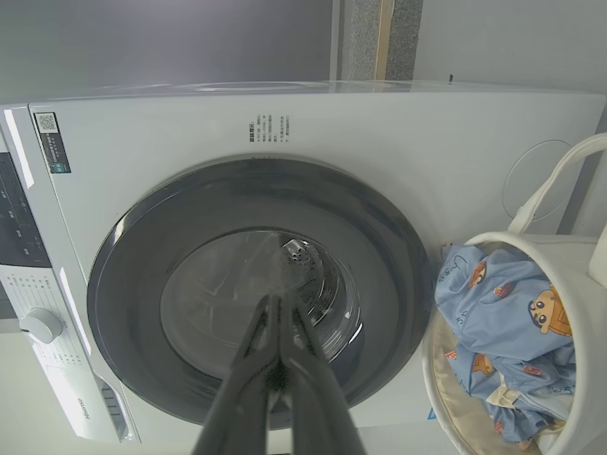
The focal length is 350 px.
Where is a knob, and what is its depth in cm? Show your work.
Pixel: (41, 325)
Opposite edges: (26, 314), (57, 336)
Apparent size = sqrt((57 - 26)^2 + (336 - 314)^2) = 38 px
Real size: about 5.0 cm
Distance from the camera = focal length * real size / apparent size = 350 * 5.0 / 38 = 46.1 cm
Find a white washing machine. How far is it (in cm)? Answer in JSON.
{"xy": [173, 202], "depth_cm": 37.5}
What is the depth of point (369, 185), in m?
0.40
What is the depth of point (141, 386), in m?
0.52
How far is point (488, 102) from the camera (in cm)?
40.4
